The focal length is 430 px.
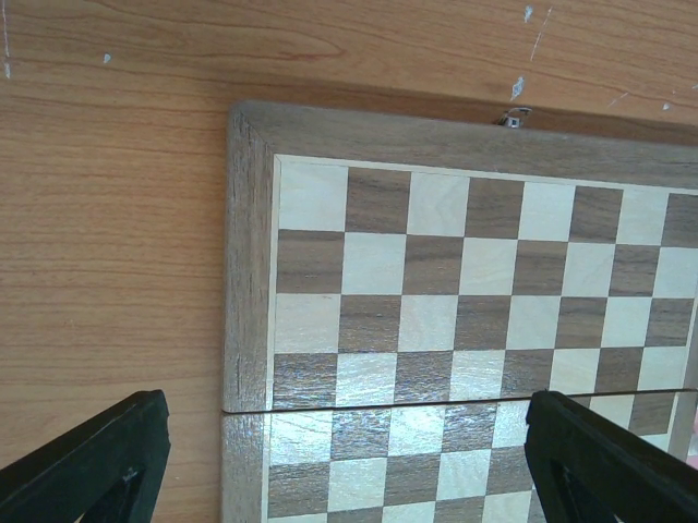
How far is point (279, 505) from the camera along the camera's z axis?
215 mm

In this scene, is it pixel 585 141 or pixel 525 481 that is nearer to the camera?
pixel 585 141

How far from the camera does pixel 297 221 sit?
0.637 feet

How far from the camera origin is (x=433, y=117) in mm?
225

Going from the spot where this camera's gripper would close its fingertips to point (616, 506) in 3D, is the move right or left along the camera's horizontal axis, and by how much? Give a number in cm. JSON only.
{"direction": "right", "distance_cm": 4.1}

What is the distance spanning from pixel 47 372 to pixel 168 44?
16.7cm

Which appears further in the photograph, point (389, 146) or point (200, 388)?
point (200, 388)

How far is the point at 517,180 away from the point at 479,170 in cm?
2.2

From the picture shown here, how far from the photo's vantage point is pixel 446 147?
8.02 inches

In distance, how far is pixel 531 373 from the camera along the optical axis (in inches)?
9.24

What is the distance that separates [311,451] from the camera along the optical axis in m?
0.21

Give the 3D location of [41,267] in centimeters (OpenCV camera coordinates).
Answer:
(-14.2, 0.2, 19.8)

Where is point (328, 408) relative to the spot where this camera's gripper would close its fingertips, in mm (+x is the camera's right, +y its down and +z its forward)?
(-9, 38, 117)

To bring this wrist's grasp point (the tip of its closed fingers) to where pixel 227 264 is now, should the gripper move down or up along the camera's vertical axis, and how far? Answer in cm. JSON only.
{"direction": "up", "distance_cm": 3.4}

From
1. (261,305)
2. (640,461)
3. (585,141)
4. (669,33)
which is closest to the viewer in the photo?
(640,461)

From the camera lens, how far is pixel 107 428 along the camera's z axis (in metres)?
0.07

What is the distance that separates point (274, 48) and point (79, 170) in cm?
10.8

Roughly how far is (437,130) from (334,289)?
90 mm

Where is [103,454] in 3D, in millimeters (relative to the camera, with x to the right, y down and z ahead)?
(-41, 32, 71)

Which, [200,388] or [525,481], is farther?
[525,481]

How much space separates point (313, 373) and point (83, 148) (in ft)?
0.49

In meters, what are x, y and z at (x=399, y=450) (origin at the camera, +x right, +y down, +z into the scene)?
(0.029, 0.099, 0.225)

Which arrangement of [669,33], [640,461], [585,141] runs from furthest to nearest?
[669,33], [585,141], [640,461]

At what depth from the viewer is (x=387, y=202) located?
0.662ft

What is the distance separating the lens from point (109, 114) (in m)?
0.19

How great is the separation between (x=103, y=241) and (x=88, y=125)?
53mm

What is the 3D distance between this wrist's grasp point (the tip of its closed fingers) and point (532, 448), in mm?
41
